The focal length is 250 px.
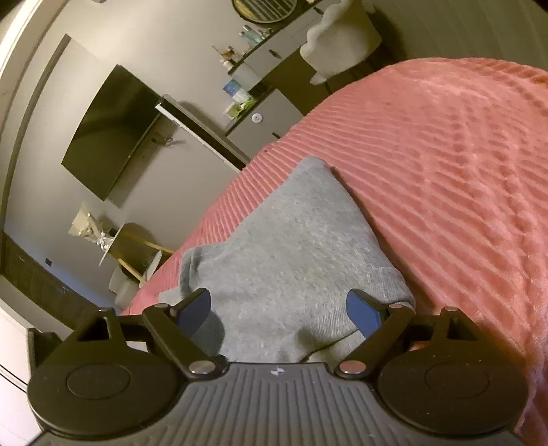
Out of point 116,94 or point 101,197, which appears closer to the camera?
point 116,94

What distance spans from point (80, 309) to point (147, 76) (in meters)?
2.978

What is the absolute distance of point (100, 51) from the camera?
3.865 feet

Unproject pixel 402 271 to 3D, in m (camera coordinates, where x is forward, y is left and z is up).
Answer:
(0.172, -0.092, -0.027)

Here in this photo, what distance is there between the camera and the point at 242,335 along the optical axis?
24.5 centimetres

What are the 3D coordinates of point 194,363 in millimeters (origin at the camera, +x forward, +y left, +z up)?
(58, 22, -33)

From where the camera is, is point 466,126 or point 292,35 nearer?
point 466,126

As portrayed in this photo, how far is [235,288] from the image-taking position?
302 mm

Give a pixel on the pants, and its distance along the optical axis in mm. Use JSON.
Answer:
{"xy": [298, 247], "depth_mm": 258}

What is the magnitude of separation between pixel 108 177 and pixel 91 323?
2245 millimetres

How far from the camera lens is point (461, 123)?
0.191 meters

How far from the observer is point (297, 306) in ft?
0.702

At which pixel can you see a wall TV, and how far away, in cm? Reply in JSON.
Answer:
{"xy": [106, 134], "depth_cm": 158.2}

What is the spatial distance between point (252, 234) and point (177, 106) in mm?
1488

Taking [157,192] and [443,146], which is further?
[157,192]

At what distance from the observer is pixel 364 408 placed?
0.042 metres

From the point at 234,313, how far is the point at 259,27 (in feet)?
5.938

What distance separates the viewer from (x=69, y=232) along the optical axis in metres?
1.767

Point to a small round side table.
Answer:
[116, 244]

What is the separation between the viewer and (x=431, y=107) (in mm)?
240
